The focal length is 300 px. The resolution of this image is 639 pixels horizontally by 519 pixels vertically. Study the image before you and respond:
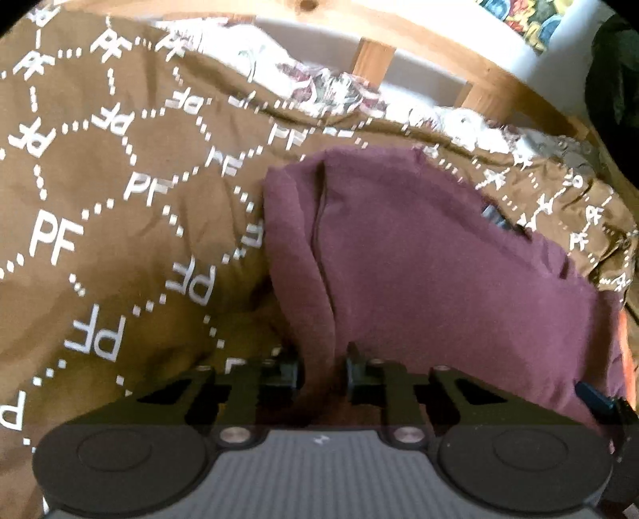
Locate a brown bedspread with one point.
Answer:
[100, 200]

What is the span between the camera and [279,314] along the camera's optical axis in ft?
0.613

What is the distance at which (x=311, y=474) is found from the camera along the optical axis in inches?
1.87

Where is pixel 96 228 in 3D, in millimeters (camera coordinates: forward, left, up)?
(134, 132, 29)

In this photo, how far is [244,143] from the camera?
0.227 meters

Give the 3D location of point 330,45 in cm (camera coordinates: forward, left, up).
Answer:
(30.0, -0.9, 30.0)

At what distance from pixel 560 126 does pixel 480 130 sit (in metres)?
0.265

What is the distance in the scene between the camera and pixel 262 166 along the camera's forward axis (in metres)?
0.230

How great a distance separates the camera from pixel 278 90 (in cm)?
26.9

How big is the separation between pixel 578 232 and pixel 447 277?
0.296 meters

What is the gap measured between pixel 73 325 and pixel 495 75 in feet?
1.879

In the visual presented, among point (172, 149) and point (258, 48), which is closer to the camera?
point (172, 149)

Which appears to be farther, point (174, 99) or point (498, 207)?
point (498, 207)

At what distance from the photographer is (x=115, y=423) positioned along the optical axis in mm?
54

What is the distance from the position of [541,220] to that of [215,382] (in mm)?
399

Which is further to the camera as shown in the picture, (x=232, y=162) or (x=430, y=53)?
(x=430, y=53)

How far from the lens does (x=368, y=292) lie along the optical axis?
0.182 metres

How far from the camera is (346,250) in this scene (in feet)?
0.631
